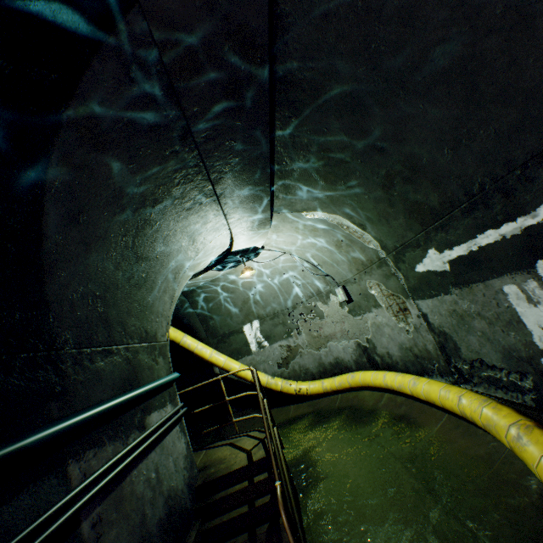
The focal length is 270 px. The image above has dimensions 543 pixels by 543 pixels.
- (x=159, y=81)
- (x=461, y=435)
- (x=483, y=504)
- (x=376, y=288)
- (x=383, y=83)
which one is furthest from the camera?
(x=376, y=288)

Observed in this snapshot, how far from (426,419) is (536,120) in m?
4.81

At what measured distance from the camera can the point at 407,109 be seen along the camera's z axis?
8.65 feet

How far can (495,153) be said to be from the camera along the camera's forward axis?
2465mm

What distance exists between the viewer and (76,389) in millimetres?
2496

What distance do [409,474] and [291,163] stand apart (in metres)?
4.94

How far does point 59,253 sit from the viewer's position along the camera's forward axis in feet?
7.60

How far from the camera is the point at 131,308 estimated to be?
363 cm

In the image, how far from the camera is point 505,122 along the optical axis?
7.36 feet

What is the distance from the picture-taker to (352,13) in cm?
203

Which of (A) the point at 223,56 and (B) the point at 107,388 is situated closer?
(A) the point at 223,56

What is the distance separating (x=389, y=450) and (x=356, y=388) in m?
2.67

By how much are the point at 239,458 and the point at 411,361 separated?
396 centimetres

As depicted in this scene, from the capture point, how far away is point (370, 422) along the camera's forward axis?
590 centimetres

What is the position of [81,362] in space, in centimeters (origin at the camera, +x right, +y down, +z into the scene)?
(-184, 89, 264)

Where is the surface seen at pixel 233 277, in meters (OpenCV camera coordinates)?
(-1.17, 0.20, 8.39)

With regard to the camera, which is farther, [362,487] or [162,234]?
[362,487]

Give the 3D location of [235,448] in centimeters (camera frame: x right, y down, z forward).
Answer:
(-67, 328, 504)

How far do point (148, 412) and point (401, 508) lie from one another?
11.6 feet

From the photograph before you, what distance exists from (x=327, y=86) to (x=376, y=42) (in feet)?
1.78

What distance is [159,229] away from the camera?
364cm

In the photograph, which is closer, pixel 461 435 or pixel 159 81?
pixel 159 81

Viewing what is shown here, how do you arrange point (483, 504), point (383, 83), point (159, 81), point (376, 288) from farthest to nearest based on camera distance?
point (376, 288)
point (483, 504)
point (383, 83)
point (159, 81)
